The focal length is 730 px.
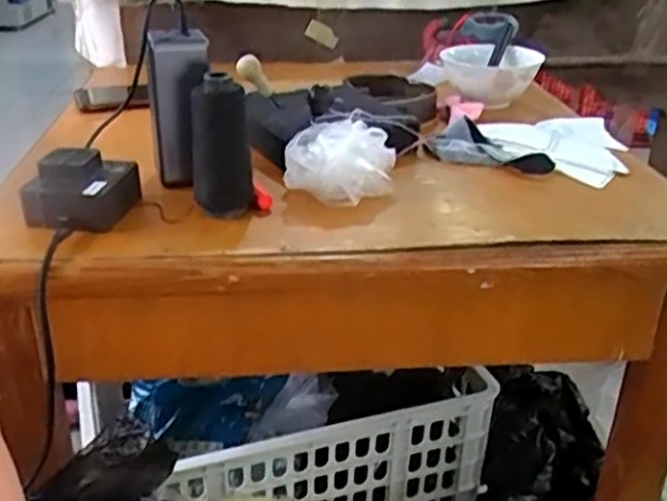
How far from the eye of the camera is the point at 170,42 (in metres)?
0.608

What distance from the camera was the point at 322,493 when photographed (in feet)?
2.865

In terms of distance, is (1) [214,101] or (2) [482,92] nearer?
(1) [214,101]

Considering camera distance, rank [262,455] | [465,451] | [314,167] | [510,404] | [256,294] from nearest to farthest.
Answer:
[256,294]
[314,167]
[262,455]
[465,451]
[510,404]

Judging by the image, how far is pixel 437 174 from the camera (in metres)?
0.701

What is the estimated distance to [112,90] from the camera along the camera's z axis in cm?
107.6

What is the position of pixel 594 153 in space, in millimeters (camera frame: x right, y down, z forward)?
(260, -96, 731)

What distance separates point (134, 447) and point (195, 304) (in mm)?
145

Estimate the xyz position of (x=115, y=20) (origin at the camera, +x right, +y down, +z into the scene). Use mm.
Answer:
(-312, -328, 1037)

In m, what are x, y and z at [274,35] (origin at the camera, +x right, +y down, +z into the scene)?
(-0.093, -0.340, 1.152)

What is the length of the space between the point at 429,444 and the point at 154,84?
0.542 metres

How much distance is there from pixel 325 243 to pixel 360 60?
2.033 feet

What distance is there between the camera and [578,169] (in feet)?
2.272

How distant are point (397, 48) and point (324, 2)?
13.7 cm

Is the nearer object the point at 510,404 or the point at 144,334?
the point at 144,334

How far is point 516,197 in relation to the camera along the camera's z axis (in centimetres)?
64.2

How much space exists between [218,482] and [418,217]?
404 millimetres

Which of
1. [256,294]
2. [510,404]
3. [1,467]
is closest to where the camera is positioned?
[1,467]

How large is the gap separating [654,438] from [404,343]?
28.5cm

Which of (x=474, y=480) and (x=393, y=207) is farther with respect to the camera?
(x=474, y=480)

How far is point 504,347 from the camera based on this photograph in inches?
23.51

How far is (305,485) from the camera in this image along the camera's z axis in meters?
0.857

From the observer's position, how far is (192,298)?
1.824ft
